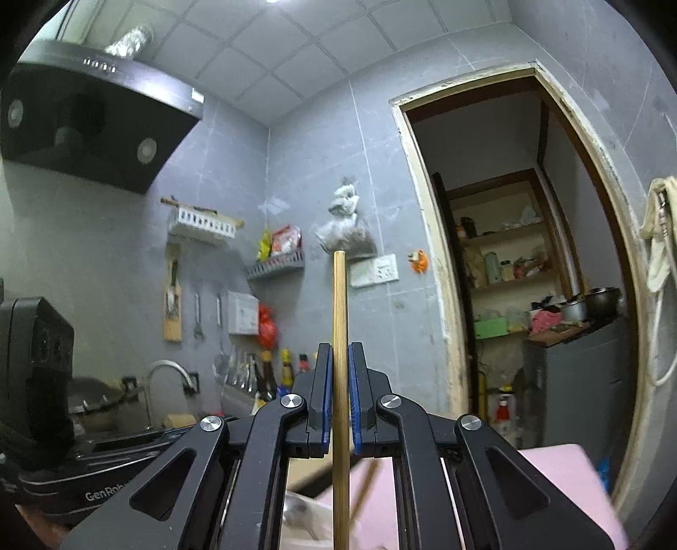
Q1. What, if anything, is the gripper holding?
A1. A thin wooden stick, held upright.

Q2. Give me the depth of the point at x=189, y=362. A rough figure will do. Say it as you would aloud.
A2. seventy-eight centimetres

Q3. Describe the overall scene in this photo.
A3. This is a kitchen with grey tiled walls, a dark range hood at the upper left, and a curved faucet below it. Small racks, hanging utensils and bottles line the wall, and an open doorway on the right shows shelves full of household items. In the foreground, a dark two-jawed gripper is in front of a pink surface.

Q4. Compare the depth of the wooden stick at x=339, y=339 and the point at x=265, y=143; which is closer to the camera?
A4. the wooden stick at x=339, y=339

